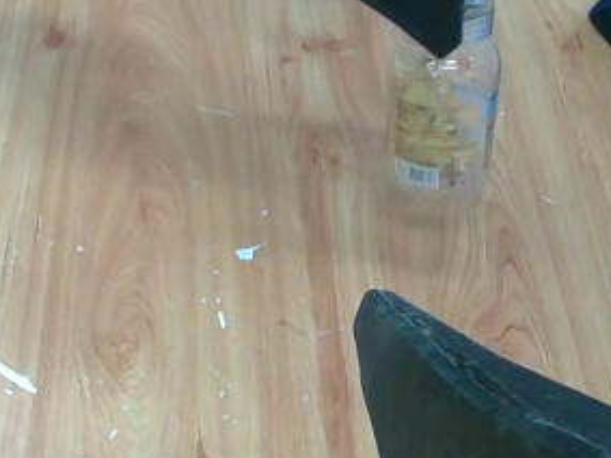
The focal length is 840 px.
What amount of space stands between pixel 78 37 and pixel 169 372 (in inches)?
8.44

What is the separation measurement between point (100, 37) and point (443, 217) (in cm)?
22.4

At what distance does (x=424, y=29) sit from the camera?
367mm

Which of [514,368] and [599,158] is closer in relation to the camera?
[514,368]

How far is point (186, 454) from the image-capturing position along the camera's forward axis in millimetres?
372

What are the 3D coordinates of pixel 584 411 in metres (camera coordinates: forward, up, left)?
(0.098, -0.020, -0.030)

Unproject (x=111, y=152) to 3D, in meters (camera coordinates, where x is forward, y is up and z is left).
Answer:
(0.444, 0.041, 0.105)

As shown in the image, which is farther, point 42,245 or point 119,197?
point 119,197

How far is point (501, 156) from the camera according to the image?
53.1 centimetres

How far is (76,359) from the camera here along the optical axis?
1.239ft

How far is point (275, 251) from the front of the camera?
1.456 ft

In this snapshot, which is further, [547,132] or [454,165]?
[547,132]

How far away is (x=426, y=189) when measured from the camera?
0.439 m

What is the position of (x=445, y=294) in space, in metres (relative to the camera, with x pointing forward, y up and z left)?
(0.463, -0.034, -0.071)

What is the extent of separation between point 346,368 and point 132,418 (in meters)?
0.109

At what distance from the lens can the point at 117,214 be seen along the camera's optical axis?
425 millimetres

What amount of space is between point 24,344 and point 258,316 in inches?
4.52

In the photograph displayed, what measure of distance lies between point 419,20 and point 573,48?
279 mm

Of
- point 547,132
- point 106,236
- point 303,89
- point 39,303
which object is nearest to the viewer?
point 39,303

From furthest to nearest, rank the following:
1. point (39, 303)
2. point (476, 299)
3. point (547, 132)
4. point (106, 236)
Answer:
point (547, 132), point (476, 299), point (106, 236), point (39, 303)

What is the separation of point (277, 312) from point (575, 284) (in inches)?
6.85

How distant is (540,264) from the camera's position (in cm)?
49.4

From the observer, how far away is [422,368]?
12.1 cm
